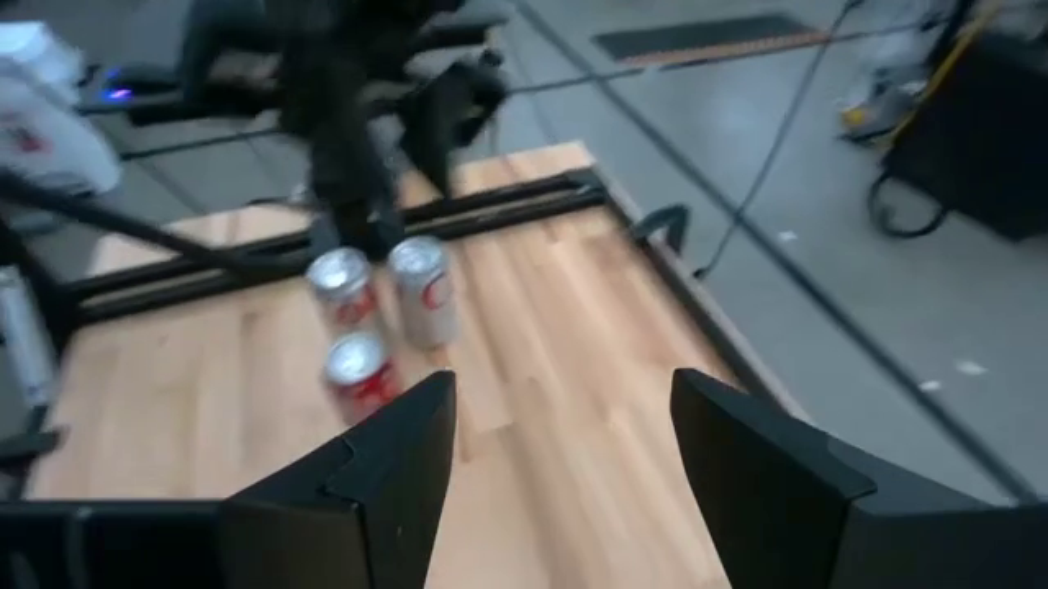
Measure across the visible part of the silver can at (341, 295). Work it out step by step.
Real span ≈ 5.5 cm
Edge pixels: (319, 301), (373, 288)
Apparent span = sqrt((373 - 319)^2 + (301 - 288)^2) = 56 px
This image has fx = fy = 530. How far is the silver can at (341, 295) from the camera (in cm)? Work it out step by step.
Depth = focal length * real span / apparent span = 530 * 5.5 / 56 = 52.1 cm
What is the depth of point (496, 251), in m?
0.747
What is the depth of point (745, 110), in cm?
275.9
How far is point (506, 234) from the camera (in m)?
0.770
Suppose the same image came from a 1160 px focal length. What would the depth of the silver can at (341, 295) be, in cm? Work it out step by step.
Depth = focal length * real span / apparent span = 1160 * 5.5 / 56 = 113.9 cm
